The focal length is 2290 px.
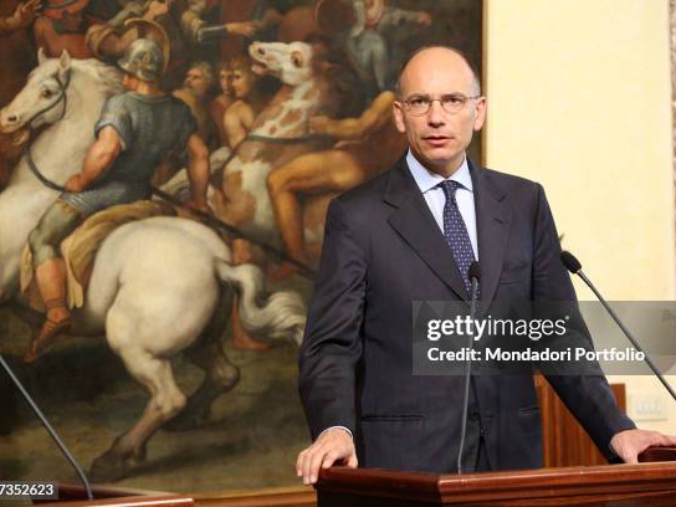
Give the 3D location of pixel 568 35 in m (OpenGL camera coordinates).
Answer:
(1.13, 1.07, -11.21)

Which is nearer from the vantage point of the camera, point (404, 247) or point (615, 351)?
point (404, 247)

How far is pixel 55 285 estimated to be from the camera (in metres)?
8.49

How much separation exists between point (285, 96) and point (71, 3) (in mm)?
1209

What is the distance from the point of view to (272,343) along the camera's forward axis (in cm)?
940

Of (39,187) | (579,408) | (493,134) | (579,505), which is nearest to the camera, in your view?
(579,505)

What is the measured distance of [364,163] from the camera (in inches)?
390

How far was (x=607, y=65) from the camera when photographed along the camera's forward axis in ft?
37.3

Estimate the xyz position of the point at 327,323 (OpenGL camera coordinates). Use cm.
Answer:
(-3, -19, -609)

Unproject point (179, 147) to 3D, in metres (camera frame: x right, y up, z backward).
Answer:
(-0.62, 0.42, -9.00)

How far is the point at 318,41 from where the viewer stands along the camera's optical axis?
9703mm

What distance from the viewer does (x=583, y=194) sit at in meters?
11.2

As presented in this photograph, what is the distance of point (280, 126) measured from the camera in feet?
31.1

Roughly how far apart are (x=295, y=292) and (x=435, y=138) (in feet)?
10.2

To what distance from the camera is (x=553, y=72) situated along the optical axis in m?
11.1

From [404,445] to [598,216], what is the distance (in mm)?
5310

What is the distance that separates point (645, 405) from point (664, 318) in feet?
1.50

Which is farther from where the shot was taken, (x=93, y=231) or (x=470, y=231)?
(x=93, y=231)

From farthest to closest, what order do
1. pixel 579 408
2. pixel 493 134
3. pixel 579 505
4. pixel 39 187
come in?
1. pixel 493 134
2. pixel 39 187
3. pixel 579 408
4. pixel 579 505

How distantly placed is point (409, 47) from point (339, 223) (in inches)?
149

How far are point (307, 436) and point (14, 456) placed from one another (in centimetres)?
166

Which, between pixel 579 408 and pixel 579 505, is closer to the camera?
pixel 579 505

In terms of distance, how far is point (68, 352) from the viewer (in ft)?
28.0
